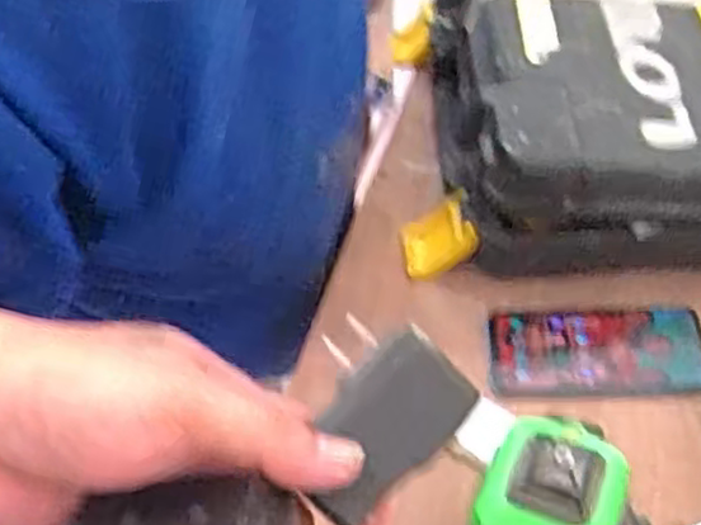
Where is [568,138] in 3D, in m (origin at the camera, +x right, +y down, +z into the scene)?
(0.149, -0.085, 0.612)

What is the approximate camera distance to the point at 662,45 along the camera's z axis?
0.687 metres

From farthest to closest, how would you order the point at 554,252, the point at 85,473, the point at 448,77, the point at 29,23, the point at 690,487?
the point at 448,77 → the point at 554,252 → the point at 690,487 → the point at 29,23 → the point at 85,473

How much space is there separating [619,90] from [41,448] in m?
0.505

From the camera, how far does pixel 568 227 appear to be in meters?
0.644

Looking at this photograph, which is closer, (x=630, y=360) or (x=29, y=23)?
(x=29, y=23)

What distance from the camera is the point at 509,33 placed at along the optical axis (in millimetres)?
702

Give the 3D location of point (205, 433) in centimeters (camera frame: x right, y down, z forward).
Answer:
(-4.5, 5.4, 28.4)

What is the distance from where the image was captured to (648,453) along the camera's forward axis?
1.997ft

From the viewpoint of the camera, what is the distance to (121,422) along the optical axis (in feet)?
0.908

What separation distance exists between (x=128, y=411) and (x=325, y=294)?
1.525 ft

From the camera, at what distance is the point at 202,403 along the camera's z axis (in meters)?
0.284

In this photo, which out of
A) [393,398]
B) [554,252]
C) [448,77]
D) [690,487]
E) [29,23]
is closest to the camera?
[393,398]

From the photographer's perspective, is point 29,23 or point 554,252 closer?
point 29,23

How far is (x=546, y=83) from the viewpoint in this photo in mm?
653

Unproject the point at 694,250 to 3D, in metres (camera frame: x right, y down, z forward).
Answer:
(0.256, -0.009, 0.655)

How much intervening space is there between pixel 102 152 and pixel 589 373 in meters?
0.370

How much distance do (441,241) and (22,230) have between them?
336 millimetres

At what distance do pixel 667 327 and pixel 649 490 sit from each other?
0.425 feet

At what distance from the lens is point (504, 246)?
2.197 ft

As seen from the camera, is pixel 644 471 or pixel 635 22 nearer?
pixel 644 471

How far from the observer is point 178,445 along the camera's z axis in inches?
11.14

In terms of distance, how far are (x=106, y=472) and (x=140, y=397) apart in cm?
2.8
